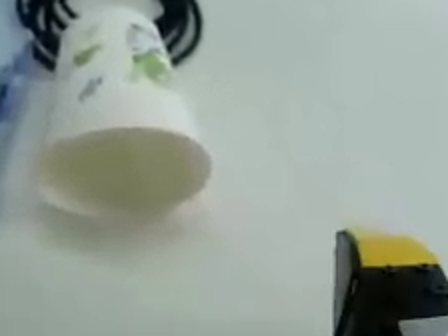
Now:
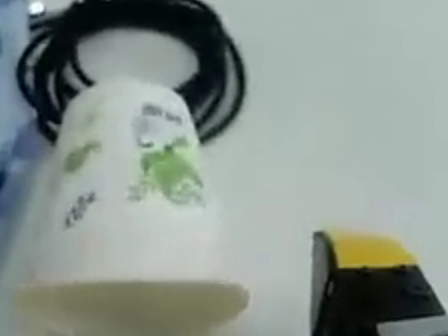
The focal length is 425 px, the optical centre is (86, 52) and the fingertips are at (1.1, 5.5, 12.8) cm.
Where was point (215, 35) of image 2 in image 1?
out of view
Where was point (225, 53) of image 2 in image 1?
[186, 3]
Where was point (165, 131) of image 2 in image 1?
[147, 42]
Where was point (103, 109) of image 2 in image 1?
[99, 24]
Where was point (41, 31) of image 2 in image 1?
out of view
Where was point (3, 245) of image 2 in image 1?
[7, 142]
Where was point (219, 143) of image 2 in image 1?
[181, 68]
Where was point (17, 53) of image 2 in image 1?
out of view
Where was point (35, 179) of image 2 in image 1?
[29, 93]
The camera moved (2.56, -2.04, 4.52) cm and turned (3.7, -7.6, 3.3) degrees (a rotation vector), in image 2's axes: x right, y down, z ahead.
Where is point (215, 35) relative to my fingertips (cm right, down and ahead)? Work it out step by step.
In image 1: out of view, so can't triangulate
Depth by eye: about 20.5 cm
Right of the camera: about 6.4 cm
Down from the camera: about -0.9 cm
From the fingertips = (right, down, depth) - fingertips = (6.4, -0.9, 20.5) - (1.1, 5.5, 12.8) = (5.3, -6.4, 7.7) cm
Is that point where the fingertips would close? no
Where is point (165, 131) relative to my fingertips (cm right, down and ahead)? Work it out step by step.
In image 1: (147, 42)
Lens distortion: small
Corrected for the turn = (147, 42) rotated by (-3.7, 7.6, -3.3) degrees = (206, 64)
Shift in y = 64 - 131 = -67 px
Pixels from centre = 64 - 52 = 12 px
Depth = (focal length * move down - pixels from centre * move ahead) / shift = (425 * (-2.04) - 12 * 4.52) / (-67) = (-867 - 54.24) / (-67) = -921.24 / (-67) = 13.7 cm
Right of the camera = (x - centre x) * depth / focal length = (165 - 86) * 13.7 / 425 = 2.5 cm
Down from the camera = (y - centre y) * depth / focal length = (131 - 52) * 13.7 / 425 = 2.5 cm
From the fingertips = (right, down, depth) - fingertips = (2.5, 2.5, 13.7) - (1.1, 5.5, 12.8) = (1.4, -3.0, 0.9) cm
Is that point where the fingertips would close? no
